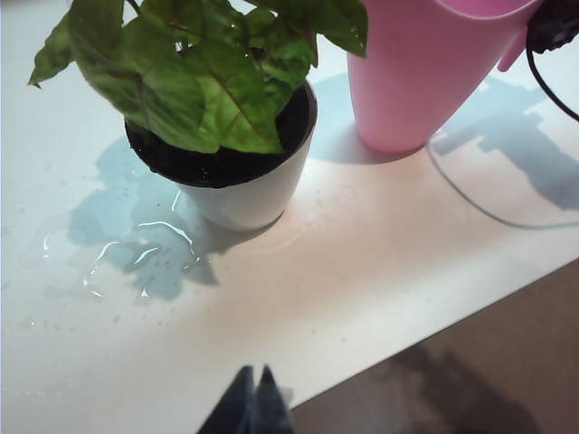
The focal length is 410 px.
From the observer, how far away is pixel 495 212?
0.418m

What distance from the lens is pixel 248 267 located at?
1.249 feet

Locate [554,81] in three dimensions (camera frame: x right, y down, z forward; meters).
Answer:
(0.319, -0.169, 0.511)

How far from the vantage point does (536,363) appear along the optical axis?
365mm

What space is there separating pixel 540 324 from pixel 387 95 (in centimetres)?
25.6

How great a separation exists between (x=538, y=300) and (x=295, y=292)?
0.771 feet

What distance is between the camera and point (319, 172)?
0.434 metres

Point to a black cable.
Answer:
(560,104)

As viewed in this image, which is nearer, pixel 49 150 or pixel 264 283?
pixel 264 283

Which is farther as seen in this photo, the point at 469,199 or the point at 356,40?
the point at 469,199

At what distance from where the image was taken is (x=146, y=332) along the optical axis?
0.350 meters

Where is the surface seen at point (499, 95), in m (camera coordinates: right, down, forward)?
(0.243, -0.148, 0.496)

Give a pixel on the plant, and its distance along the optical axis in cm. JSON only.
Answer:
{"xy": [245, 181], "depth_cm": 27.7}

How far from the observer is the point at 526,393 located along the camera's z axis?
349mm

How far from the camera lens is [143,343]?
34.6cm

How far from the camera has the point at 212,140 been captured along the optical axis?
0.183 meters

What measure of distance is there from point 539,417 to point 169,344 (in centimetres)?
31.2

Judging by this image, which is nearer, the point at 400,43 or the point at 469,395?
the point at 400,43

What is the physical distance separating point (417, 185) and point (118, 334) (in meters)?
0.317
